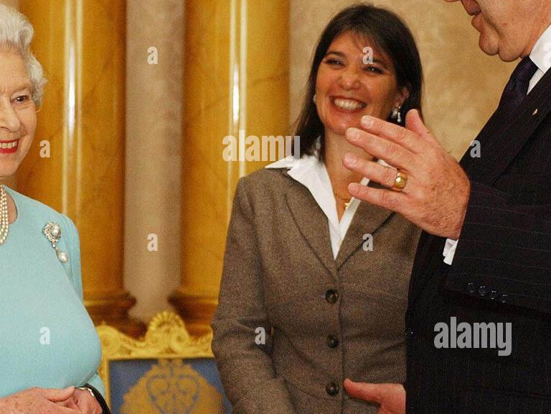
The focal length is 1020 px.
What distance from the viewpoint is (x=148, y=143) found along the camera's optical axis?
487 cm

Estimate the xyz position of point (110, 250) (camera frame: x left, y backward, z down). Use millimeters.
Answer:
(735, -4550, 194)

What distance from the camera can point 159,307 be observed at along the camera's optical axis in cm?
485

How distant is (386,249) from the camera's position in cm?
281

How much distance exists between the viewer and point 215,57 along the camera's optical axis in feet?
14.7

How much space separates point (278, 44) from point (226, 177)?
0.63m

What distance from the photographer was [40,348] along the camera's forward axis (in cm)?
228

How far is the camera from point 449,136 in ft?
16.1

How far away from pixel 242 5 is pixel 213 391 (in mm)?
1737

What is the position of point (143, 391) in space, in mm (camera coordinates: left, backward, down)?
(466, -3603, 647)

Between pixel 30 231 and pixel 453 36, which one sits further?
pixel 453 36

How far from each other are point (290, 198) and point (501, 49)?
0.98 metres

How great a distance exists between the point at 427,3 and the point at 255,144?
115 cm

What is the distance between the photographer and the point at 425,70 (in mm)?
4923

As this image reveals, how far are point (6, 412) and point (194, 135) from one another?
99.6 inches

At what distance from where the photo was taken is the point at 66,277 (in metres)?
2.49

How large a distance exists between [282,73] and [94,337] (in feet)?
7.53

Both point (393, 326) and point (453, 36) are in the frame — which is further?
point (453, 36)

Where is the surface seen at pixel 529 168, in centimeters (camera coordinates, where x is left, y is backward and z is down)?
(-47, -190, -7)

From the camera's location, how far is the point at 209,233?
451 cm

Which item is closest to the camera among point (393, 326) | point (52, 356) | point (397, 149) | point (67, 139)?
point (397, 149)

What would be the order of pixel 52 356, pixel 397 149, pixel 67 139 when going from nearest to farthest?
1. pixel 397 149
2. pixel 52 356
3. pixel 67 139
